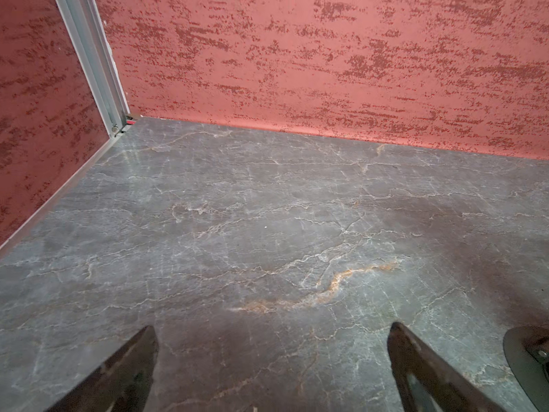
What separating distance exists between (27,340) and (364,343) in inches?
9.92

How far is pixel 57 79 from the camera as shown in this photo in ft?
1.04

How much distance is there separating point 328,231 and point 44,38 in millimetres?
425

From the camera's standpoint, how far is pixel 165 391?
154mm

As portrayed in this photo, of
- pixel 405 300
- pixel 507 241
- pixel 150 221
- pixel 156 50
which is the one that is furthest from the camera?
pixel 156 50

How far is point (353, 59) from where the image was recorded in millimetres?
368

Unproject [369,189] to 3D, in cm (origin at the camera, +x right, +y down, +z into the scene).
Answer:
(13.3, -2.1, 32.6)

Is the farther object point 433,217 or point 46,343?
point 433,217

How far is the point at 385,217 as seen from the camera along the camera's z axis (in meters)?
0.29

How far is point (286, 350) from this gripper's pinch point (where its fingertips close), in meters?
0.10

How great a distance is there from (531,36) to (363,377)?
0.50 meters

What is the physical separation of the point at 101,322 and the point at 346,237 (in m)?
0.24

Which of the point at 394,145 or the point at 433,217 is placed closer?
the point at 433,217

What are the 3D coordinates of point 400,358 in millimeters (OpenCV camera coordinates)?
(47, 53, 87)

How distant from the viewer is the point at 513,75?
37.4 centimetres

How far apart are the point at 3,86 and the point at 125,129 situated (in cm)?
16.0

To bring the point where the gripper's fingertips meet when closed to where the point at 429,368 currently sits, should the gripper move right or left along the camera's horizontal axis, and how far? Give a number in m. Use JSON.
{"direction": "right", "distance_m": 0.049}

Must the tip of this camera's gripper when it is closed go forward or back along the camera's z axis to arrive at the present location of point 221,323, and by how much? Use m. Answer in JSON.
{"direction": "forward", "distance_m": 0.093}

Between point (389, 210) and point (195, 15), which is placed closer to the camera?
point (389, 210)

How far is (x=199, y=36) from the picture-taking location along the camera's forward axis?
356mm

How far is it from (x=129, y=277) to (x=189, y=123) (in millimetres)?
282

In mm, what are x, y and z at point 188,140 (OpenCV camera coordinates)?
(-137, -98, 369)

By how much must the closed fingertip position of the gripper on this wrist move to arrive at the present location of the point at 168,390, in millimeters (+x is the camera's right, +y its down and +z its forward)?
(-69, 65, 61)

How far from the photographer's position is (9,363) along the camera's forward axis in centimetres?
15.6

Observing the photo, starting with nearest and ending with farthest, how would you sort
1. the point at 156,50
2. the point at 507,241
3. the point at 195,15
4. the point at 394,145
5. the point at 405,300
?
the point at 405,300 < the point at 507,241 < the point at 195,15 < the point at 156,50 < the point at 394,145

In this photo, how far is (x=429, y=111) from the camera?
41.6 cm

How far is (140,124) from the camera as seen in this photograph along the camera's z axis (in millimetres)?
388
